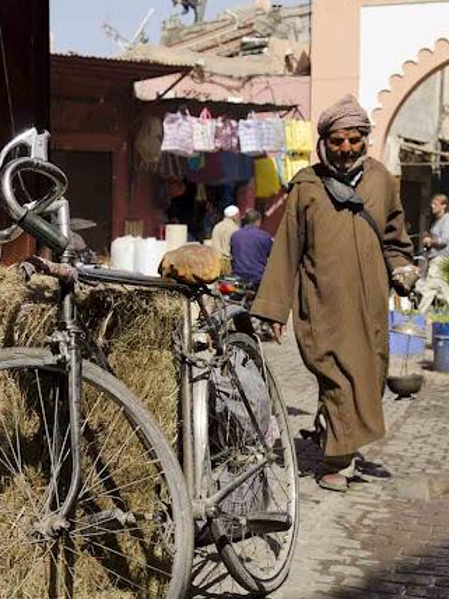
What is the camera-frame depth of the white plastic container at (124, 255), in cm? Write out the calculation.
Opposite edges: (124, 236), (124, 271)
Actual size across the view: about 27.9 cm
Apparent size = 271 - 236 = 35 px
Focal length: about 1000 px
Depth = focal length * actual size / apparent size = 1000 * 27.9 / 35 = 797.1 cm
